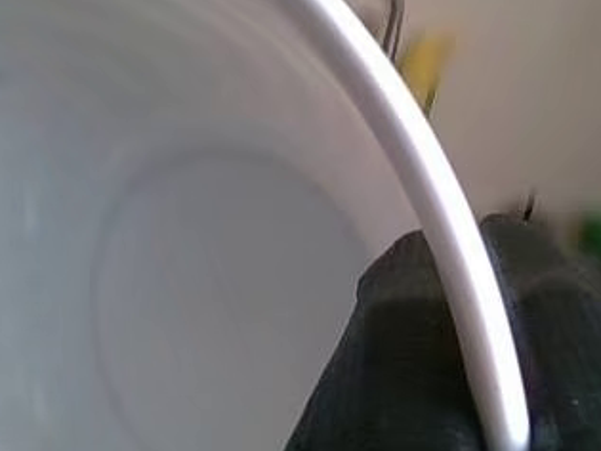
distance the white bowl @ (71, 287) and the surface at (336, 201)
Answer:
5.5 cm
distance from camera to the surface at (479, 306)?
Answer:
6.0 cm
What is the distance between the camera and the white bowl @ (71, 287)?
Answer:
13.8 cm
